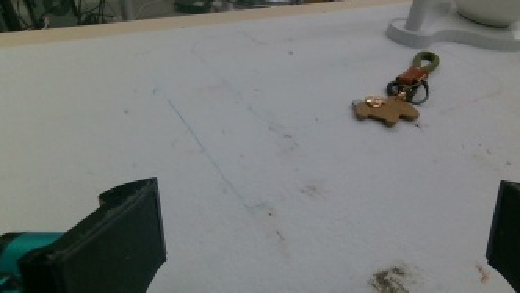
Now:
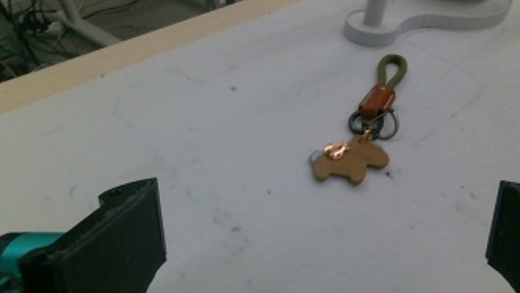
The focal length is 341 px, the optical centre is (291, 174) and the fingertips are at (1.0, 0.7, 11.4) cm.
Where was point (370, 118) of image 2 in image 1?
[406, 84]
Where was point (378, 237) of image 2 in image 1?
[406, 162]
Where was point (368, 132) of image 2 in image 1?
[403, 94]
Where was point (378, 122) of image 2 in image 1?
[412, 90]
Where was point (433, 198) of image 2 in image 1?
[454, 146]
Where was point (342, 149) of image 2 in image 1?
[380, 101]
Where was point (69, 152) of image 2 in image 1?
[153, 68]
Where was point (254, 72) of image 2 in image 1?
[309, 45]
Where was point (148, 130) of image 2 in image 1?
[218, 65]
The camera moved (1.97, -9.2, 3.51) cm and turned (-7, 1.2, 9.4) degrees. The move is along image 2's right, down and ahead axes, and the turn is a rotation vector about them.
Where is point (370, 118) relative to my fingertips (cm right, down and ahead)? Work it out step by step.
In image 1: (406, 84)
Lens distortion: small
With the camera's turn undone = (406, 84) rotated by (7, -1.2, -9.4) degrees = (383, 21)
Shift in y = 21 - 118 = -97 px
Pixels from centre = 21 - 174 = -153 px
Depth = (focal length * move down - pixels from centre * move ahead) / shift = (341 * (-9.2) - (-153) * 3.51) / (-97) = (-3137.2 - (-537.03)) / (-97) = -2600.17 / (-97) = 26.8 cm
Right of the camera = (x - centre x) * depth / focal length = (370 - 291) * 26.8 / 341 = 6.2 cm
Down from the camera = (y - centre y) * depth / focal length = (118 - 174) * 26.8 / 341 = -4.4 cm
Offset = (right, down, depth) - fingertips = (6.2, -4.4, 26.8) - (1.0, 0.7, 11.4) = (5.2, -5.1, 15.4) cm
Between the fingers? no
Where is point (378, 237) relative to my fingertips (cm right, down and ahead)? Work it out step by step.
In image 1: (406, 162)
Lens distortion: small
With the camera's turn undone = (406, 162) rotated by (7, -1.2, -9.4) degrees = (393, 102)
Shift in y = 102 - 237 = -135 px
Pixels from centre = 102 - 174 = -72 px
Depth = (focal length * move down - pixels from centre * move ahead) / shift = (341 * (-9.2) - (-72) * 3.51) / (-135) = (-3137.2 - (-252.72)) / (-135) = -2884.48 / (-135) = 21.4 cm
Right of the camera = (x - centre x) * depth / focal length = (378 - 291) * 21.4 / 341 = 5.5 cm
Down from the camera = (y - centre y) * depth / focal length = (237 - 174) * 21.4 / 341 = 4.0 cm
Offset = (right, down, depth) - fingertips = (5.5, 4.0, 21.4) - (1.0, 0.7, 11.4) = (4.5, 3.3, 10.0) cm
Between the fingers? no
